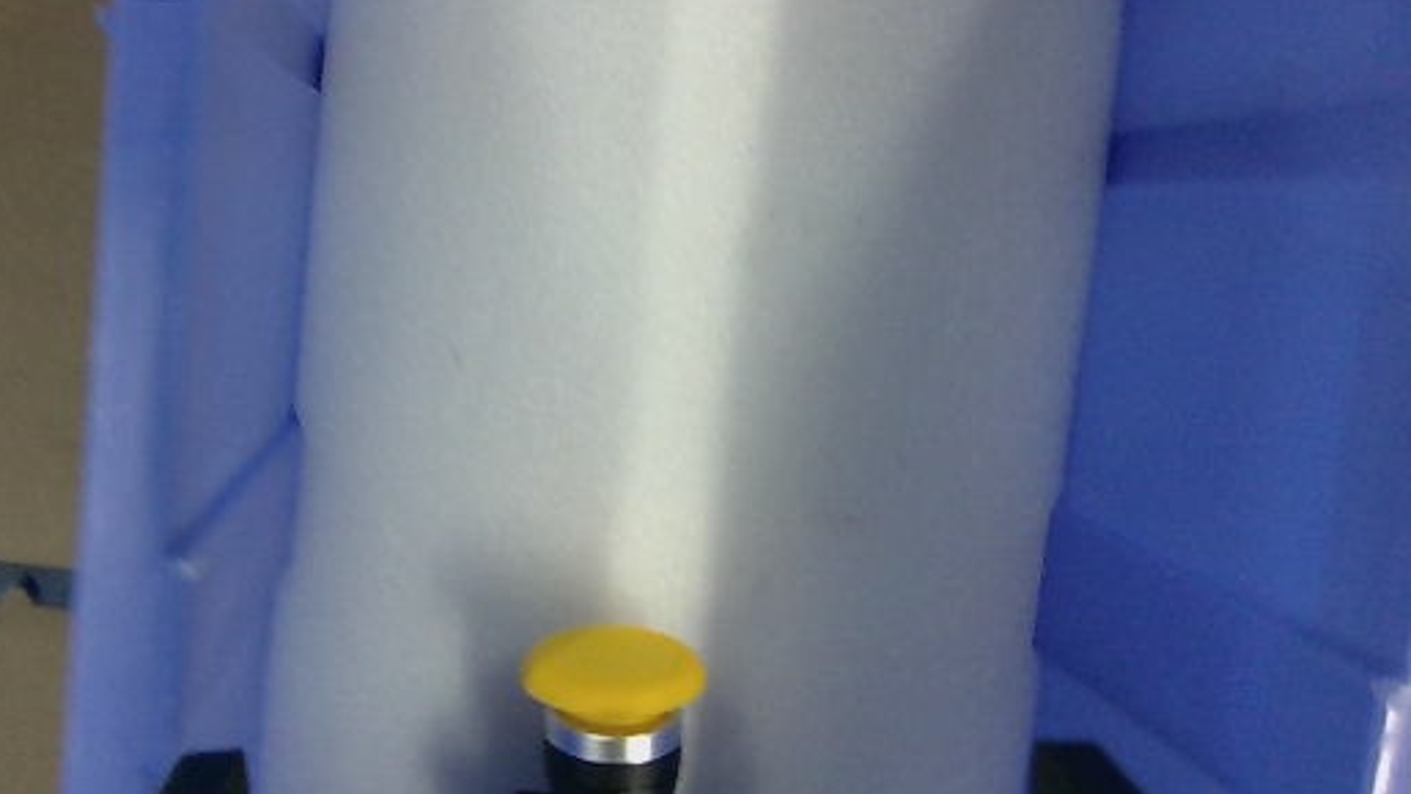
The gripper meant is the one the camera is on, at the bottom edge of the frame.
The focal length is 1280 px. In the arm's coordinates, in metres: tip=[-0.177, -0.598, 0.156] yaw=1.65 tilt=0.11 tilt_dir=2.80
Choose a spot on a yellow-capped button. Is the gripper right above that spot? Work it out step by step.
Yellow-capped button: pixel (616, 679)
Spot straight below the gripper: (569, 567)
Offset right in the image ≈ 0.008 m
Offset up in the image ≈ -0.020 m
Image right, in the arm's axes = (cos(yaw), sin(yaw)) = (cos(1.65), sin(1.65)) = (-0.079, 0.997)
Image up, in the arm's axes = (-sin(yaw), cos(yaw)) = (-0.997, -0.079)
Move = offset right × image right + offset up × image up = 0.008 × (-0.079, 0.997) + (-0.020) × (-0.997, -0.079) = (0.019, 0.010) m
Goal = tip + move = (-0.177, -0.598) + (0.019, 0.010) = (-0.158, -0.588) m
Distance to move = √(0.019² + 0.010²) = 0.021 m
Lined up (within 0.02 m)? 0.021 ≥ 0.02, so no
